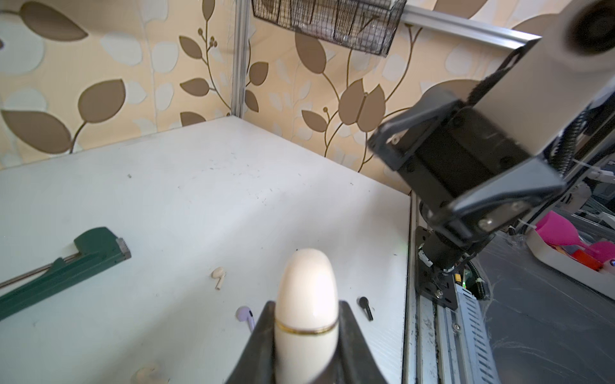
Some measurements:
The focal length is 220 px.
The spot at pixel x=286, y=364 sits 2.7 inches from the camera.
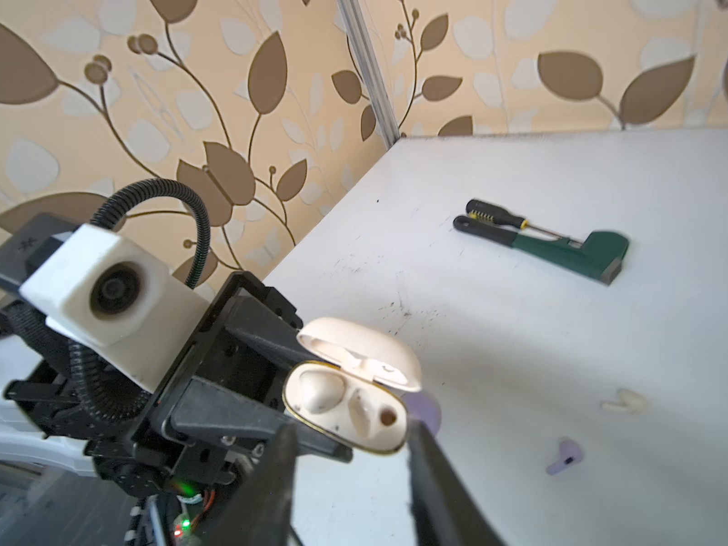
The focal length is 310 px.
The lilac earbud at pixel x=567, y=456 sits 10.9 inches from the camera.
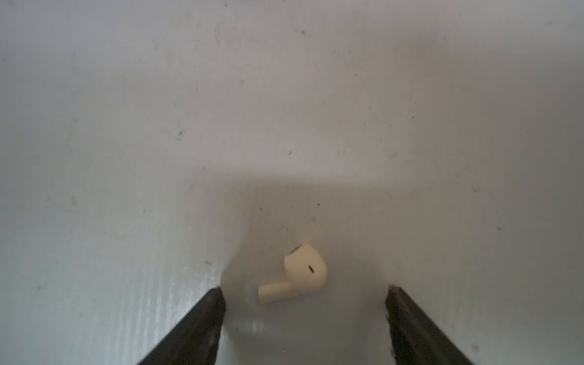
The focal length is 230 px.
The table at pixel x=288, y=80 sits 3.9 inches from the camera.
